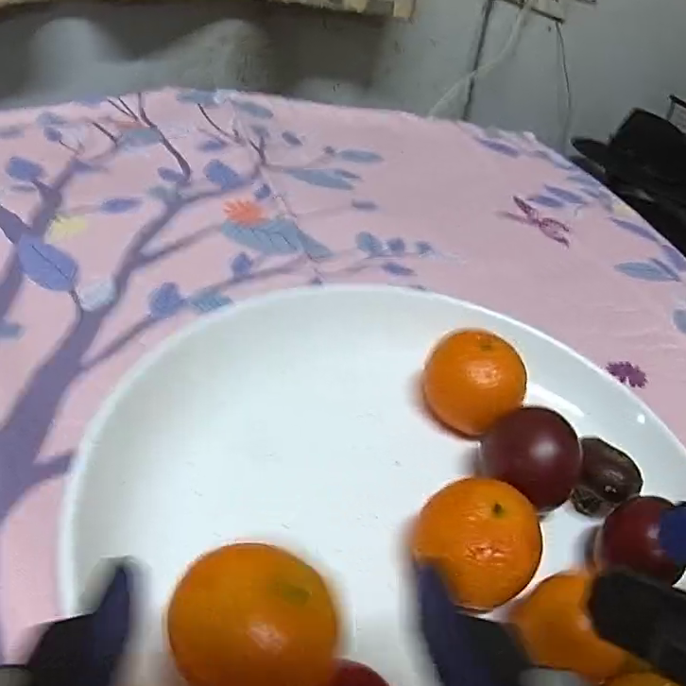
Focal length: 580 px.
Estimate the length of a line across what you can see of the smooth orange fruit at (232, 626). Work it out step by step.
Real size ~ 3.8 cm
Edges: (166, 625), (339, 630)
Apparent size = sqrt((339 - 166)**2 + (630 - 625)**2) = 173 px
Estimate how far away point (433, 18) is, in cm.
86.0
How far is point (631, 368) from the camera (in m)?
0.305
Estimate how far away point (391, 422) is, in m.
0.239
